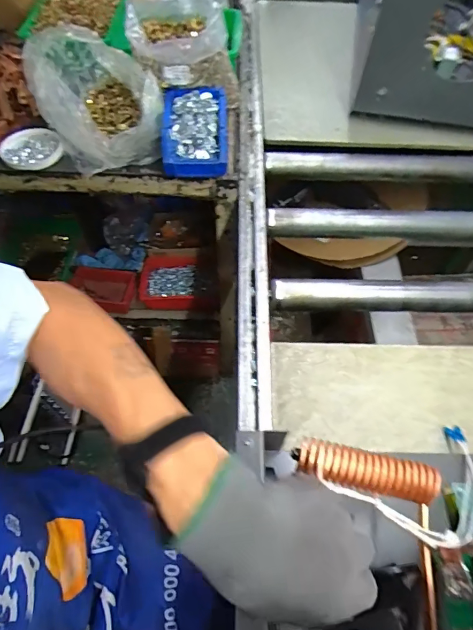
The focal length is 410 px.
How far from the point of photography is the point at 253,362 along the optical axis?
0.53 metres

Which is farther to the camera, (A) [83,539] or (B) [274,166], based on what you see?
(B) [274,166]

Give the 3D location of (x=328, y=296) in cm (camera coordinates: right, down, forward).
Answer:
(13.8, -2.8, 61.4)

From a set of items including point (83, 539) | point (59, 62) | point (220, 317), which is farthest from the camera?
point (220, 317)

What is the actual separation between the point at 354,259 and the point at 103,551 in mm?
725

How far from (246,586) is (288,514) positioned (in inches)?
1.88

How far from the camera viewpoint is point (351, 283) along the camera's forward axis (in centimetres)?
62.4

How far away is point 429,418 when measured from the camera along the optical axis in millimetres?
495

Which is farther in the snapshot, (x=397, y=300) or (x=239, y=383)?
(x=397, y=300)

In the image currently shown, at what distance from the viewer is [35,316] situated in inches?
12.50

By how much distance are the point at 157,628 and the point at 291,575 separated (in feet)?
0.95

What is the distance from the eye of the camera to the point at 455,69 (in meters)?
0.82

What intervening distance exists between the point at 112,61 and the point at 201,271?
492 mm

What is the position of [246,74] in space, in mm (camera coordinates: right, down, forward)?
(21, -501, 853)

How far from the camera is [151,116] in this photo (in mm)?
627

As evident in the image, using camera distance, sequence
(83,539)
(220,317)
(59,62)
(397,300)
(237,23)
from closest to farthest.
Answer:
1. (83,539)
2. (397,300)
3. (59,62)
4. (237,23)
5. (220,317)

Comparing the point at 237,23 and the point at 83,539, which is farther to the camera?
the point at 237,23

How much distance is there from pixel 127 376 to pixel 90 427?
3.044ft

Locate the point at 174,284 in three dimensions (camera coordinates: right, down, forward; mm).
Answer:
(-155, -76, 1028)

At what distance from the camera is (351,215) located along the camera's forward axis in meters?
0.68

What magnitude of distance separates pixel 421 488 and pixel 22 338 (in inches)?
13.18

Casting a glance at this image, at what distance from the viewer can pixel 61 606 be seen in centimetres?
42.3

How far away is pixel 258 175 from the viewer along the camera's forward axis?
2.315 feet
